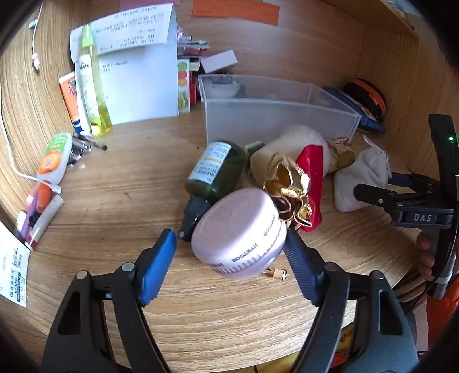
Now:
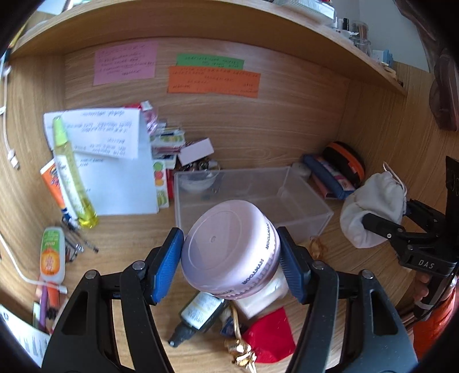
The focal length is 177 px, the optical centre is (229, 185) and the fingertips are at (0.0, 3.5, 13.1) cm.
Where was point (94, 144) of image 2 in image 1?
[122, 40]
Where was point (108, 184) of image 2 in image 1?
[129, 86]
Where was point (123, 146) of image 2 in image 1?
[152, 34]
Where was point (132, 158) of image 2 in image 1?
[159, 48]
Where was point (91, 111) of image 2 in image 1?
[123, 13]
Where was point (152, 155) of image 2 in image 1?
[177, 54]
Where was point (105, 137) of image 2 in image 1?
[135, 30]
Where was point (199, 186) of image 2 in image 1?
[223, 92]
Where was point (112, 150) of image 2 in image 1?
[139, 40]
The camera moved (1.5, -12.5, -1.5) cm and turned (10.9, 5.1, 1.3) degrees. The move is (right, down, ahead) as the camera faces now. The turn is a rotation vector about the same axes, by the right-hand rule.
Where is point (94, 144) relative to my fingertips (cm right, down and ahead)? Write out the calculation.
Same point in image 1: (122, 40)
Lens distortion: too large to triangulate
Depth by eye ≈ 19.8 cm
Right of the camera ≈ -19.7 cm
Down from the camera ≈ -6.0 cm
Offset = (right, down, depth) − fingertips = (-19.7, -6.0, 19.8) − (0.0, 3.5, 13.1) = (-19.7, -9.5, 6.7) cm
Would the fingertips close on that exact spot? no
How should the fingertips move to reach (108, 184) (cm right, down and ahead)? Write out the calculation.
Same point in image 1: (129, 86)
Lens distortion: too large to triangulate
Depth by eye ≈ 27.0 cm
Right of the camera ≈ -22.3 cm
Down from the camera ≈ -0.3 cm
Offset = (right, down, depth) − fingertips = (-22.3, -0.3, 27.0) − (0.0, 3.5, 13.1) = (-22.3, -3.8, 13.9) cm
Would the fingertips close on that exact spot? no
